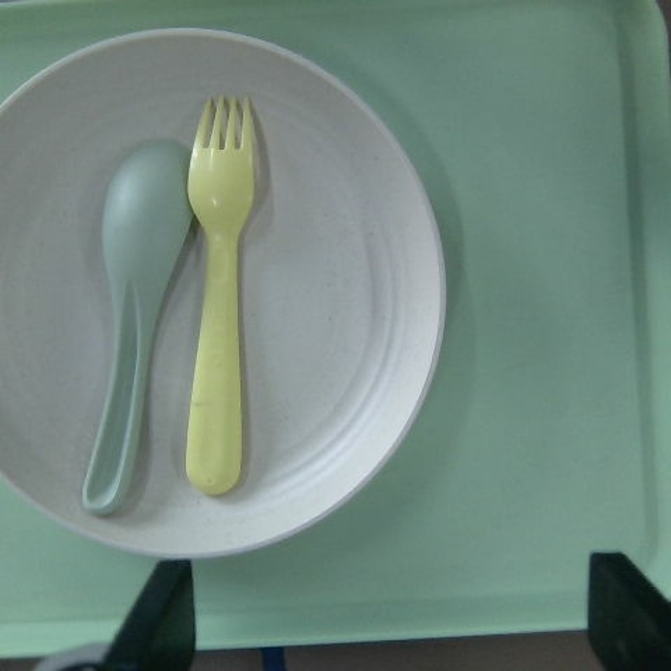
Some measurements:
Prompt: So how far is the spoon at (147, 215) from the plate at (343, 262)?
Response: About 8.0 cm.

Prompt: Teleop here, how wide is the plate at (343, 262) so I can set the jaws?
Response: About 19.6 cm.

